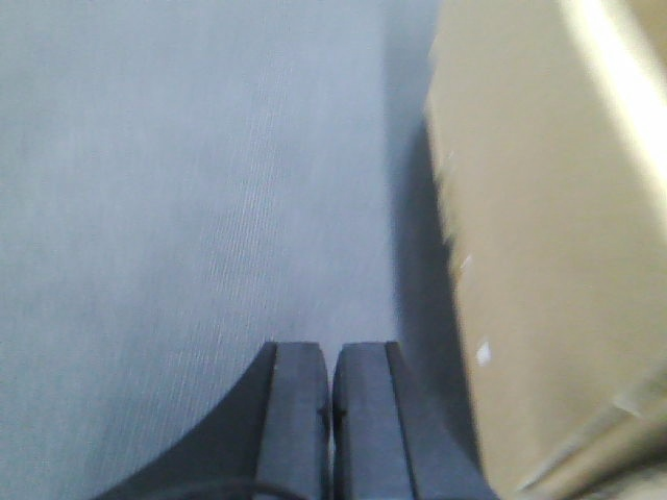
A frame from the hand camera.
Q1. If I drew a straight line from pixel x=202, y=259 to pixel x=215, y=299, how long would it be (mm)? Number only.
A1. 31

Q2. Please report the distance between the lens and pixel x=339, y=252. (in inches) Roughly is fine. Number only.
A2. 13

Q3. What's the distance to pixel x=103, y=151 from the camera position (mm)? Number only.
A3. 393

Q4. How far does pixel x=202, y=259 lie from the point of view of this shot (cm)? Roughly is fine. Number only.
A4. 34

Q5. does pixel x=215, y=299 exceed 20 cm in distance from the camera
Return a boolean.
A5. True

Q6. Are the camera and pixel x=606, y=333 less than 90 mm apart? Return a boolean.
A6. False

